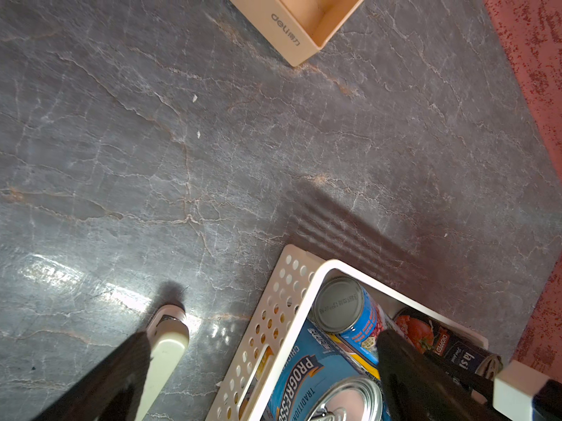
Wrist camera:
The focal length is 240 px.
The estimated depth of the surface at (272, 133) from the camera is 245 mm.
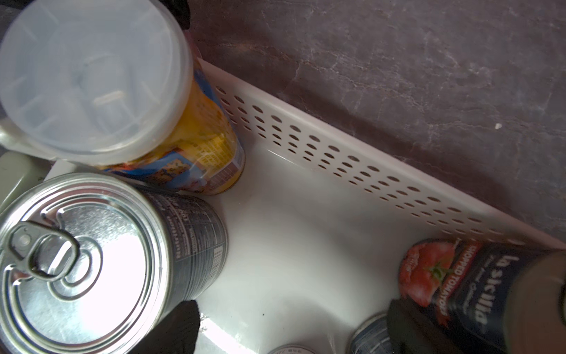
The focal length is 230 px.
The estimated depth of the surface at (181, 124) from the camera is 101 mm.
